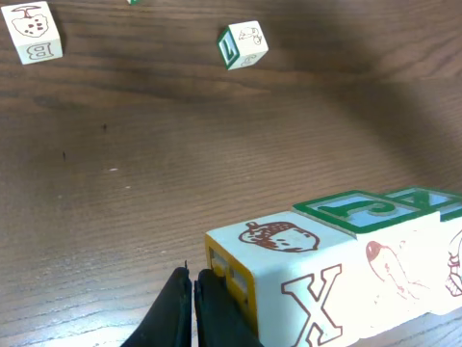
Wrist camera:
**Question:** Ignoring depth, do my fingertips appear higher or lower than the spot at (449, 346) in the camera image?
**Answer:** higher

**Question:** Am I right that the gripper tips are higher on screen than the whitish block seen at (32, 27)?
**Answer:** no

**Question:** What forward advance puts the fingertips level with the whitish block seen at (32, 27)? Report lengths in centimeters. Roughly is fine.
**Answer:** 17

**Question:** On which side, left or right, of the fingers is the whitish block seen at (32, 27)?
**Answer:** left

